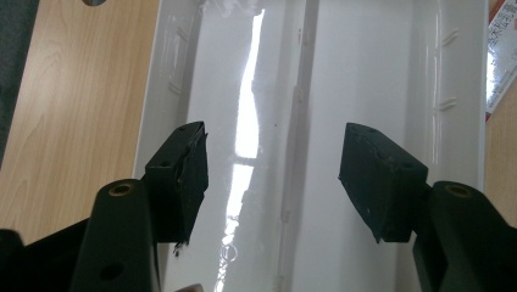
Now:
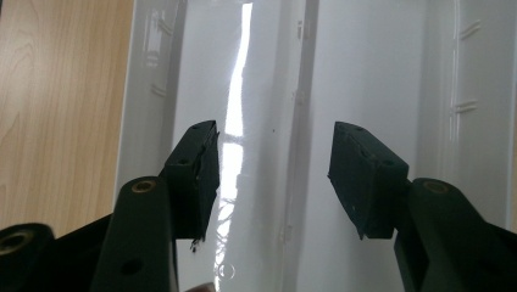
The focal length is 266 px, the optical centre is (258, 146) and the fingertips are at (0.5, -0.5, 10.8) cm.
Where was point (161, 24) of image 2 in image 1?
[179, 32]
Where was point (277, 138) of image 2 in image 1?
[278, 132]
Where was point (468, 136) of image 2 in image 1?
[450, 132]
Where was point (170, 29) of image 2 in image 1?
[186, 36]
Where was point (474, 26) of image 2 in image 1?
[453, 34]
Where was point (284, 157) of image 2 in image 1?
[283, 150]
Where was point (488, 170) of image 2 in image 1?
[466, 162]
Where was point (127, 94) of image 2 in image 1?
[147, 89]
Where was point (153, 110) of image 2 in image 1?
[169, 107]
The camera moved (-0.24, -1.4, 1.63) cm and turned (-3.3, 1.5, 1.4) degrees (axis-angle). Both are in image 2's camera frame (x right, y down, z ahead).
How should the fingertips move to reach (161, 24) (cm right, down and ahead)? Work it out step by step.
Same point in image 1: (179, 32)
Lens distortion: small
Corrected for the turn = (179, 32) rotated by (3.3, -1.5, -1.4) degrees = (166, 14)
Shift in y = 14 - 24 = -10 px
Pixels from centre = 14 - 146 = -132 px
Depth = (focal length × move down - pixels from centre × move ahead) / shift = (266 × (-1.4) - (-132) × 1.63) / (-10) = (-372.4 - (-215.16)) / (-10) = -157.24 / (-10) = 15.7 cm
Right of the camera = (x - centre x) × depth / focal length = (161 - 258) × 15.7 / 266 = -5.7 cm
Down from the camera = (y - centre y) × depth / focal length = (24 - 146) × 15.7 / 266 = -7.2 cm
Offset = (right, down, depth) - fingertips = (-5.7, -7.2, 15.7) - (0.5, -0.5, 10.8) = (-6.2, -6.7, 4.9) cm
If I closed now, would that point be between the fingertips? no
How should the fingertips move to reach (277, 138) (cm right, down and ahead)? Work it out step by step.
Same point in image 1: (278, 132)
Lens distortion: small
Corrected for the turn = (278, 132) rotated by (3.3, -1.5, -1.4) degrees = (271, 116)
Shift in y = 116 - 138 = -22 px
Pixels from centre = 116 - 146 = -30 px
Depth = (focal length × move down - pixels from centre × move ahead) / shift = (266 × (-1.4) - (-30) × 1.63) / (-22) = (-372.4 - (-48.9)) / (-22) = -323.5 / (-22) = 14.7 cm
Right of the camera = (x - centre x) × depth / focal length = (277 - 258) × 14.7 / 266 = 1.1 cm
Down from the camera = (y - centre y) × depth / focal length = (138 - 146) × 14.7 / 266 = -0.4 cm
Offset = (right, down, depth) - fingertips = (1.1, -0.4, 14.7) - (0.5, -0.5, 10.8) = (0.6, 0.1, 3.9) cm
If I closed now, would that point be between the fingertips? no
